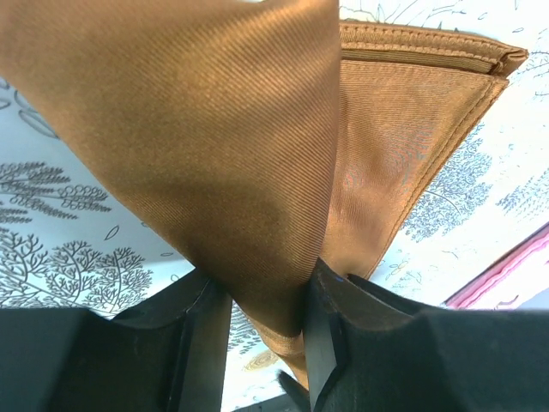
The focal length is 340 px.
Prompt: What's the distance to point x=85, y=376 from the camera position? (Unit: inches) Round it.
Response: Looks like 1 inch.

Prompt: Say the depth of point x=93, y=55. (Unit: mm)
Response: Roughly 68 millimeters.

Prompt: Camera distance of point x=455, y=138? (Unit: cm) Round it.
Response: Roughly 16 centimeters from the viewpoint.

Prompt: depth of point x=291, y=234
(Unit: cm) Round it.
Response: Point x=291, y=234 sits about 10 centimeters away.

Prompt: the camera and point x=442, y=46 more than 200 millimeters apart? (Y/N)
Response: N

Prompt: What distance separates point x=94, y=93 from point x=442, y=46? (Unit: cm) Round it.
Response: Close to 11 centimeters.

